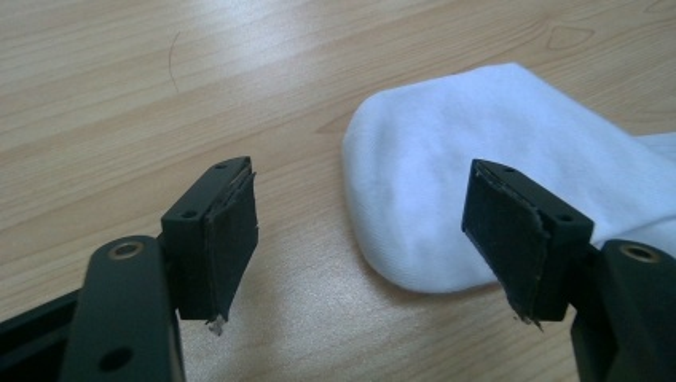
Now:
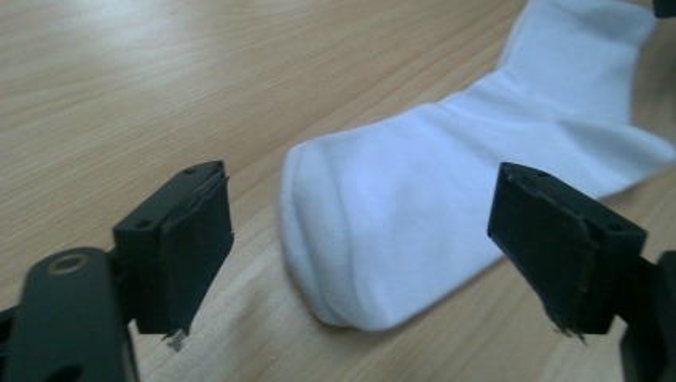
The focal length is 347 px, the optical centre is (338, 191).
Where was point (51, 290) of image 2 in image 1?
on the gripper
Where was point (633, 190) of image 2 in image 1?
out of view
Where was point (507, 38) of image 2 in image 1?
out of view
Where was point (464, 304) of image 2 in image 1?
out of view
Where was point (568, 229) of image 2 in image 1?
on the gripper
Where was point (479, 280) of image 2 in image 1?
out of view
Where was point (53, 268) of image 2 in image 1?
on the gripper
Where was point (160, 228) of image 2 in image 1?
on the gripper
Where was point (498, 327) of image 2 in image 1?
out of view
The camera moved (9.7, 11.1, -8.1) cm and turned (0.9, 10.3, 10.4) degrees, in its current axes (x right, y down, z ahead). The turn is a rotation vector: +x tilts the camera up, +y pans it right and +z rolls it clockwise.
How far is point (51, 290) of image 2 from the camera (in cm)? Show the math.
Same point in image 1: it moves with the camera, so can't triangulate
Depth ≈ 6.1 cm
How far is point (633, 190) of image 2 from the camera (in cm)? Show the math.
Same point in image 1: out of view, so can't triangulate
Depth ≈ 17.3 cm
